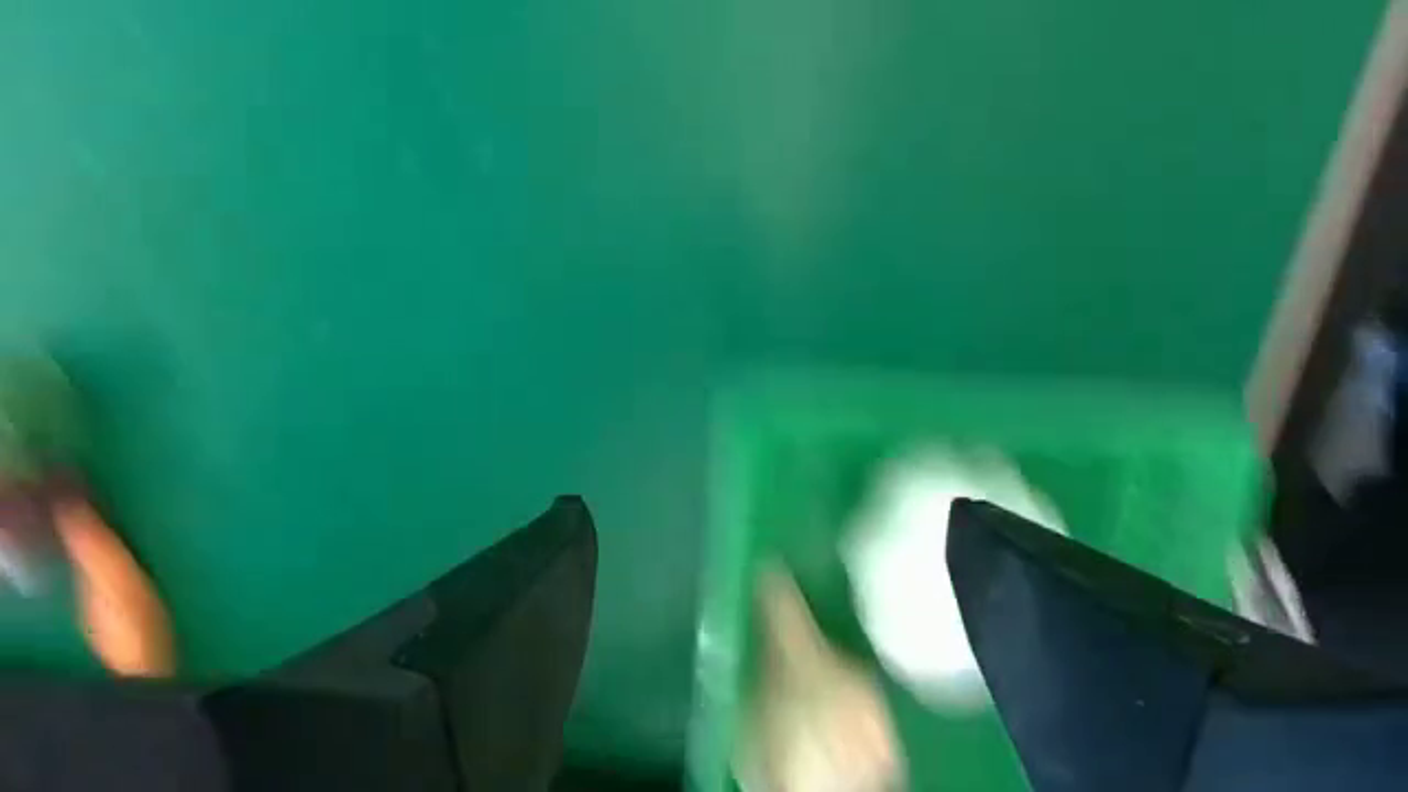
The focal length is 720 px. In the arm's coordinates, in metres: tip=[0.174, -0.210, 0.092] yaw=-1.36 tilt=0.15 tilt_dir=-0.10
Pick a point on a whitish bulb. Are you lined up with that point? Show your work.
Whitish bulb: pixel (896, 540)
Spot straight below the gripper: (728, 393)
Gap right in the image ≈ 0.052 m
Gap up in the image ≈ -0.046 m
Image right, in the arm's axes = (cos(yaw), sin(yaw)) = (cos(-1.36), sin(-1.36)) = (0.209, -0.978)
Image up, in the arm's axes = (-sin(yaw), cos(yaw)) = (0.978, 0.209)
Move = gap right · image right + gap up · image up = 0.052 · (0.209, -0.978) + (-0.046) · (0.978, 0.209) = (-0.034, -0.060) m
Goal = tip + move = (0.174, -0.210) + (-0.034, -0.060) = (0.140, -0.270) m
Length of the move = √((-0.034)² + (-0.060)²) = 0.069 m
Lined up (within 0.02 m)? 0.069 ≥ 0.02, so no
